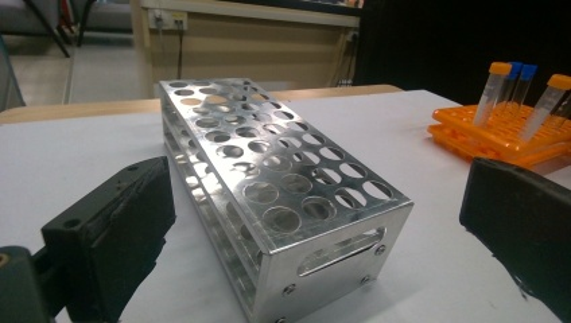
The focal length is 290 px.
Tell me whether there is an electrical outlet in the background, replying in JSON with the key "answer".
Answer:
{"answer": "yes"}
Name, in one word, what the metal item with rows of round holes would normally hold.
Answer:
Tubes
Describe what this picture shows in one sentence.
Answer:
A shiny metal test tube rack sits on a white tabletop between two dark gripper fingers, with an orange rack holding capped tubes off to the right.
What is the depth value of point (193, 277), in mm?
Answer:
200
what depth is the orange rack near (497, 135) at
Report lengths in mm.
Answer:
373
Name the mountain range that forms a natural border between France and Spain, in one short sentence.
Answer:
The Pyrenees form the natural border between France and Spain.
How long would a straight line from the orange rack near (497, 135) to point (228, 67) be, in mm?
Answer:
1501
